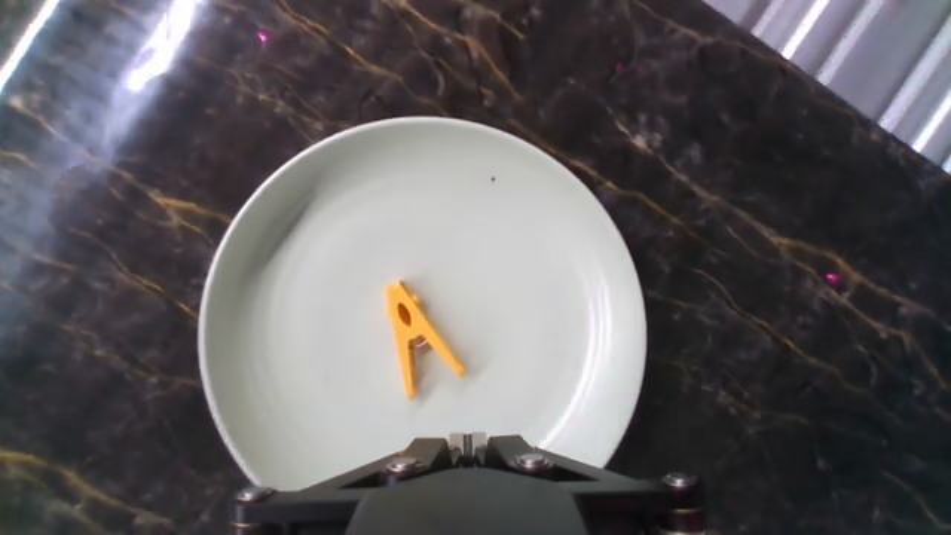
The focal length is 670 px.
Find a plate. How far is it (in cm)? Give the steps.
Location: (421, 201)
Edge pixels: (201, 315), (636, 282)
Apparent size = √((636 - 201)² + (315 - 282)²) = 436 px
Actual size ≈ 19.3 cm
Depth = focal length · actual size / apparent size = 670 · 19.3 / 436 = 29.7 cm
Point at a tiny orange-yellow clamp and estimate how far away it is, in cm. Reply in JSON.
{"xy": [410, 321], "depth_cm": 32.0}
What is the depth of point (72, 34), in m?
0.315
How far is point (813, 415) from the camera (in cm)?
33.7
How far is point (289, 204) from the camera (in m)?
0.306
